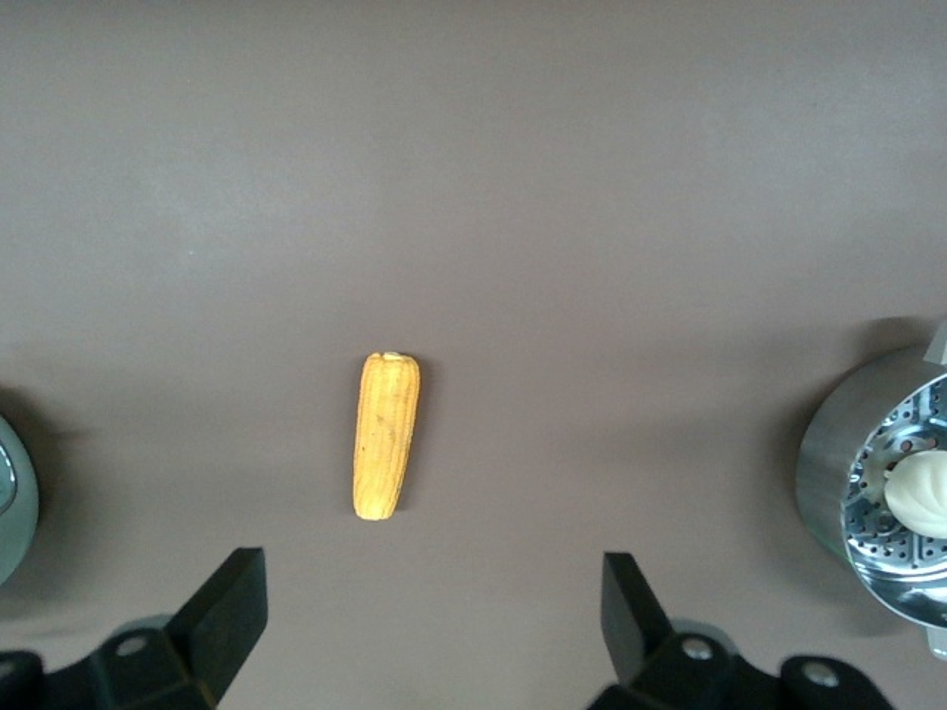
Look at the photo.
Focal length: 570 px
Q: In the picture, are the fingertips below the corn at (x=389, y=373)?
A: Yes
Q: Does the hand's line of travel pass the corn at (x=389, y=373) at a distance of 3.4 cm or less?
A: No
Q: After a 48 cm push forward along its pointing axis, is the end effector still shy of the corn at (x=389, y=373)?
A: No
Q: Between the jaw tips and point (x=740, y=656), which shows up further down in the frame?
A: Point (x=740, y=656)
